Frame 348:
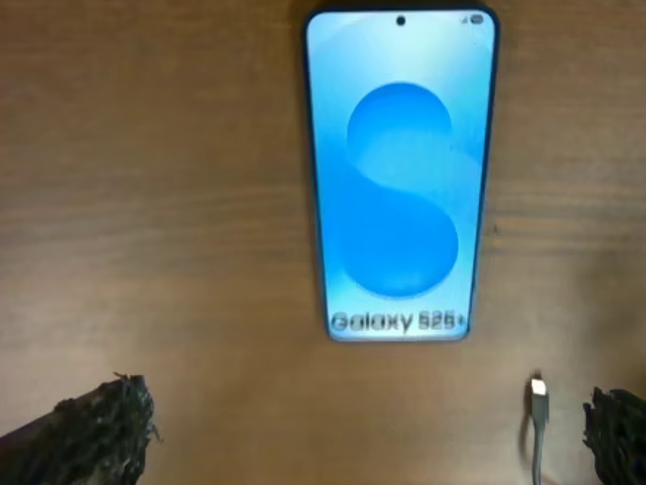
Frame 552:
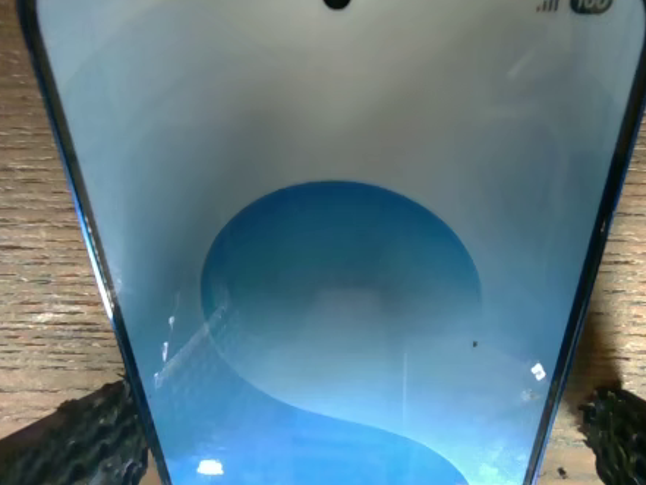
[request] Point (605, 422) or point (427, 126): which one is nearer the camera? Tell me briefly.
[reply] Point (427, 126), it seems.
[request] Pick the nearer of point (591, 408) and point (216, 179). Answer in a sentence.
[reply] That would be point (216, 179).
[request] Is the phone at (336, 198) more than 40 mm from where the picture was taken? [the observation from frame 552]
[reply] Yep.
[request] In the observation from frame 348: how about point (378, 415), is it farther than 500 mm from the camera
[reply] Nope.
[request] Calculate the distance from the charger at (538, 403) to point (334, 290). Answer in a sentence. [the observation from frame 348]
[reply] The distance is about 144 mm.
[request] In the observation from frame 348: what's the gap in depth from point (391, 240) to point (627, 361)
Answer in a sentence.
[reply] Point (627, 361) is 34 mm farther back.
